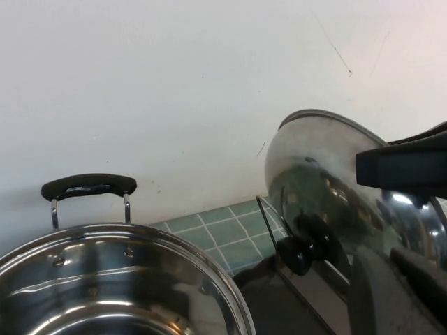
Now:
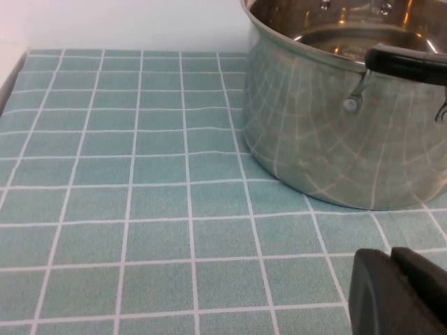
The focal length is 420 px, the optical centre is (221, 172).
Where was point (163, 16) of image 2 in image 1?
out of view
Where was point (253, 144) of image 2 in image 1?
out of view
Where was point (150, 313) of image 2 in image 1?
out of view
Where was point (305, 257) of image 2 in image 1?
out of view
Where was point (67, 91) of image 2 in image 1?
out of view
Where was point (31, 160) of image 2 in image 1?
out of view
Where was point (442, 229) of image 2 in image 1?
out of view
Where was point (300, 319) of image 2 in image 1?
out of view
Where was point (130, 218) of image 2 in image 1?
out of view
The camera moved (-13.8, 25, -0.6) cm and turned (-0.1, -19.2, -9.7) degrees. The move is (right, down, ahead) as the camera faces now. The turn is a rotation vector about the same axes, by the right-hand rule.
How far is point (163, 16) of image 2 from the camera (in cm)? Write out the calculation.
Match in image 1: out of view, so can't triangulate
Depth by eye ≈ 56.8 cm
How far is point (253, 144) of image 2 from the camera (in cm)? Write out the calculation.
Match in image 1: out of view, so can't triangulate
Depth by eye ≈ 38.7 cm
